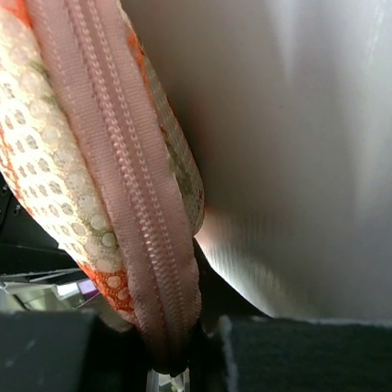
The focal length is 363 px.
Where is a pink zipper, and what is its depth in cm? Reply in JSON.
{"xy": [118, 157], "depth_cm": 6.9}
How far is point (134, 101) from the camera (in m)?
0.069
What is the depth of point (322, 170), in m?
0.074
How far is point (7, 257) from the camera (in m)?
0.197
